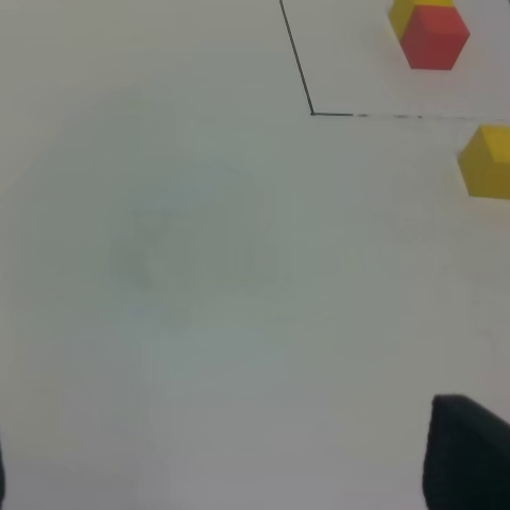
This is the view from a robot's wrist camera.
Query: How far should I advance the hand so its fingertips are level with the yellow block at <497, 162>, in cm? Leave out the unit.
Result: 36.5
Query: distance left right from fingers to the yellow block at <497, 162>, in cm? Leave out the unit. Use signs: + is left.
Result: -21.6
